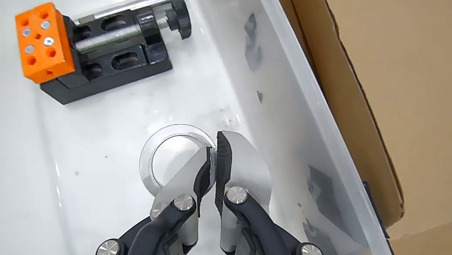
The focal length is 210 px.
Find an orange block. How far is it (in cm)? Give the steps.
Pixel: (47, 60)
Edge pixels: (19, 49), (67, 37)
Size in the image = sqrt((67 - 19)^2 + (49 - 37)^2) = 49 px
True size: about 3.3 cm
Distance = focal length * true size / size in the image = 210 * 3.3 / 49 = 14.1 cm
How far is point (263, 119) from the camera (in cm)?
16.0
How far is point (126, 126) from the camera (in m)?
0.187
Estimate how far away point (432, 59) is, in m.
0.141
